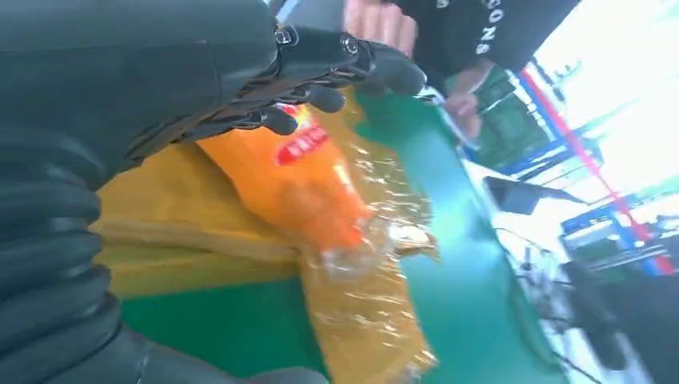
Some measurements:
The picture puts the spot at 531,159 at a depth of 2.0 m.
